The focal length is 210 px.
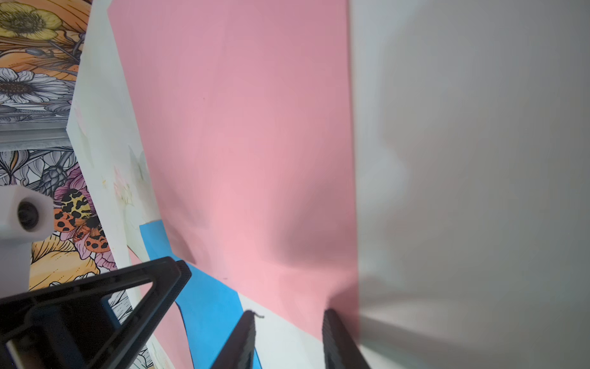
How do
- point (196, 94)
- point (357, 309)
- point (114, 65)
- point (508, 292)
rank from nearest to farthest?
1. point (508, 292)
2. point (357, 309)
3. point (196, 94)
4. point (114, 65)

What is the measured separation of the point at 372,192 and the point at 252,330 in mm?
68

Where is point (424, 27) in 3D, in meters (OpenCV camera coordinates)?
(0.029, -0.033, 0.051)

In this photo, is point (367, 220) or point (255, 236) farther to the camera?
point (255, 236)

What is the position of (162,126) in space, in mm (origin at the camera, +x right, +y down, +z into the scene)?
(-89, -36, 143)

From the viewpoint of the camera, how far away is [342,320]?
0.090 metres

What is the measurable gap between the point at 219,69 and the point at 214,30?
1.3cm

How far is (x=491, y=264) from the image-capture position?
5.4 cm

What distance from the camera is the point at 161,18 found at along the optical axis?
0.364ft

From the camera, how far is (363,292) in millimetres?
81

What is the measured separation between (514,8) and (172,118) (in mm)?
146

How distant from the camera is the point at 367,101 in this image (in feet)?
0.195

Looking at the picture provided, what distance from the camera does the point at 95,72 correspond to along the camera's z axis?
21.7 centimetres

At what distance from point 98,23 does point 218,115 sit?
0.175 m

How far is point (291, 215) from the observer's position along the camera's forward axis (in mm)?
90

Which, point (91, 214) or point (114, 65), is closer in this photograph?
point (114, 65)

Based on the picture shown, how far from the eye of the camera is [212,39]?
0.089 metres

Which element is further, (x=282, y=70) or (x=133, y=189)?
(x=133, y=189)

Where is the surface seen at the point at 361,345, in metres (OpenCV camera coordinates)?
(0.027, 0.063, 0.087)

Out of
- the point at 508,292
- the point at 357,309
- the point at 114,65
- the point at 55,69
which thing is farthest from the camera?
the point at 55,69

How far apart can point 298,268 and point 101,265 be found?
65.7 centimetres

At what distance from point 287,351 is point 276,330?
13 mm

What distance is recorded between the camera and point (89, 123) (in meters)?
0.295
